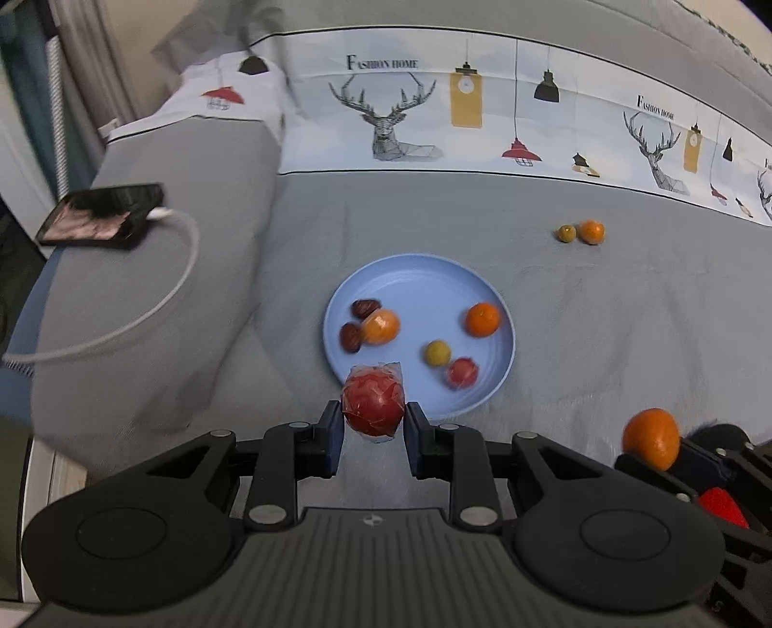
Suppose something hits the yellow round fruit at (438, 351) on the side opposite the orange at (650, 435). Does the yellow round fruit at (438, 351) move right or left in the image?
right
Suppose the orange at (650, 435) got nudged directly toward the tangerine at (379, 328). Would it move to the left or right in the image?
left
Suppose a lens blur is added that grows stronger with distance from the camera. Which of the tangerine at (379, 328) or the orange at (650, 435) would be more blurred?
the tangerine
